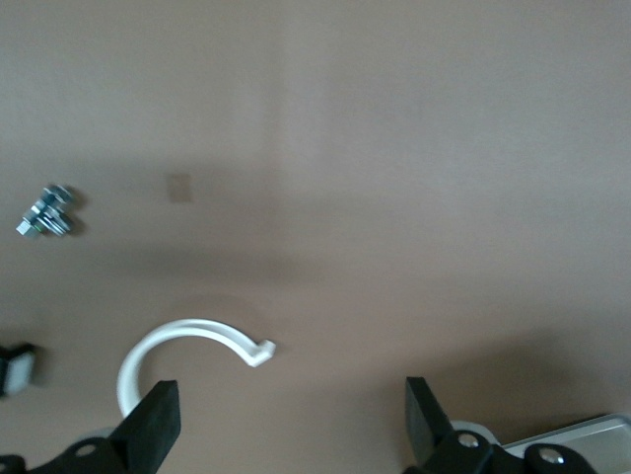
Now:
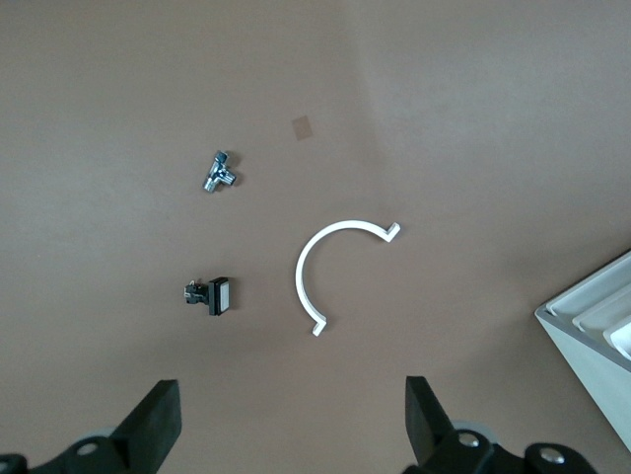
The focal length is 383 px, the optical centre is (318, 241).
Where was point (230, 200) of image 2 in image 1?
[55, 253]
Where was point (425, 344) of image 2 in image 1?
out of view
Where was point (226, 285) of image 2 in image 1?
[26, 359]
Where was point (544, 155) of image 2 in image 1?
[474, 311]
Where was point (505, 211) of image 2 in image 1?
[408, 362]
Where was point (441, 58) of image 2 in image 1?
[388, 156]
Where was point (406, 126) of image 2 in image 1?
[319, 228]
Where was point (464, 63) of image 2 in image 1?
[416, 172]
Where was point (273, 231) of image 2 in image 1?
[110, 307]
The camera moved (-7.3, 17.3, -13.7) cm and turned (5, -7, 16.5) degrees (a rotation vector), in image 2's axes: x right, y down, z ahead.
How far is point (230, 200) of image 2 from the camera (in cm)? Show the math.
Same point in image 1: (55, 253)
Lens distortion: small
Without the rotation = (55, 253) rotated by (-5, 7, -16.5) degrees = (133, 348)
Parallax in y = 348 - 200 = 148 px
Pixels from centre = 348 - 241 = 107 px
Depth = (focal length * move down - pixels from centre * move ahead) / parallax = (383 * 17.3 - 107 * (-13.7)) / 148 = (6625.9 - (-1465.9)) / 148 = 8091.8 / 148 = 54.7 cm
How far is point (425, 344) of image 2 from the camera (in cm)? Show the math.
Same point in image 1: out of view, so can't triangulate
Depth ~ 56.9 cm
